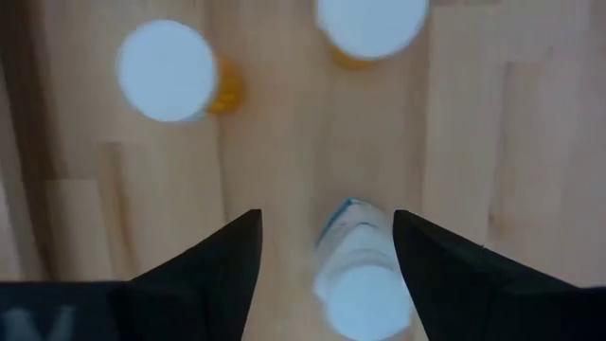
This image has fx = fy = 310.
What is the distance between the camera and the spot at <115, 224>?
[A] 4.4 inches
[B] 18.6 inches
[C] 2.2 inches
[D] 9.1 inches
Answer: [D] 9.1 inches
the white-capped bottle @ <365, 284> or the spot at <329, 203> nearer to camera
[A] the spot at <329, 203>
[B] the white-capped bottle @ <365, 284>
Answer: [B] the white-capped bottle @ <365, 284>
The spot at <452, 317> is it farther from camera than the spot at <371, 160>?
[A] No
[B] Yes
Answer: [A] No
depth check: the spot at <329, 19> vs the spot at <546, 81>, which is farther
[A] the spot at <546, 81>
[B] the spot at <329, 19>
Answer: [A] the spot at <546, 81>
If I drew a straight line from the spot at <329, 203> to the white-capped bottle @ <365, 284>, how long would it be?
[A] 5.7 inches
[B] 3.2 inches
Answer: [B] 3.2 inches
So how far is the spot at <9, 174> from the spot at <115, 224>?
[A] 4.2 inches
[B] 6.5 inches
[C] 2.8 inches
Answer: [C] 2.8 inches
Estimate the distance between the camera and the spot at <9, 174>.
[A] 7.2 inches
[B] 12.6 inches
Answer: [A] 7.2 inches
